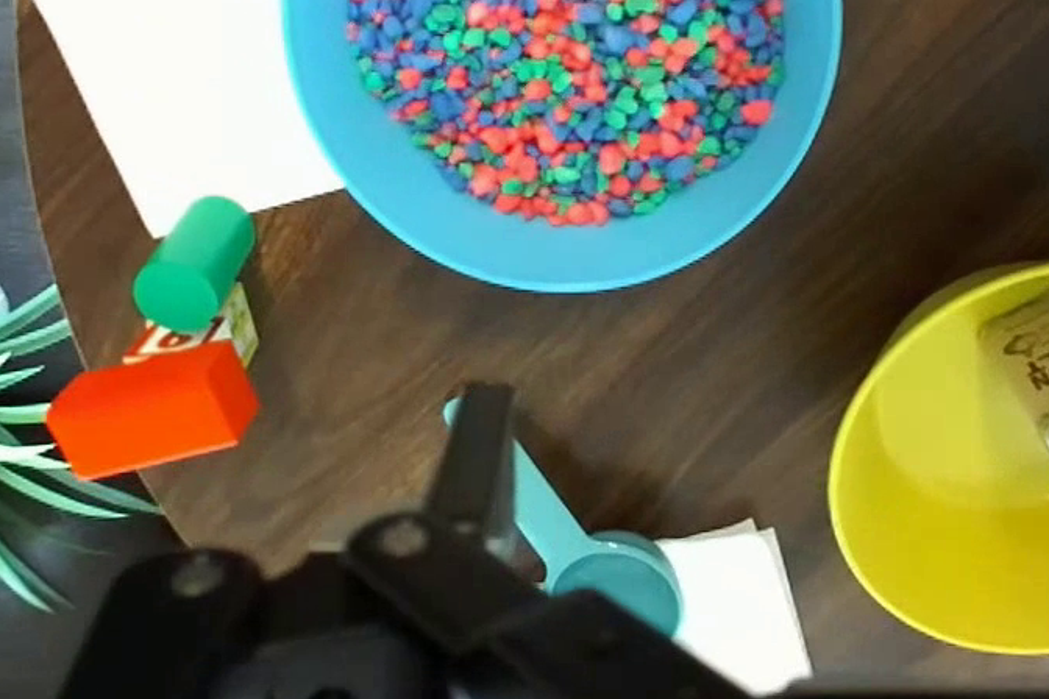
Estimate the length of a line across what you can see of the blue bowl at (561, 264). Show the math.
Actual span ≈ 17.6 cm
Edges: (281, 17), (840, 17)
Span in the image = 840 - 281 = 559 px
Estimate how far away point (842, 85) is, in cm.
43.4
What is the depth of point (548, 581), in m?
0.496
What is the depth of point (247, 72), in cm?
42.8
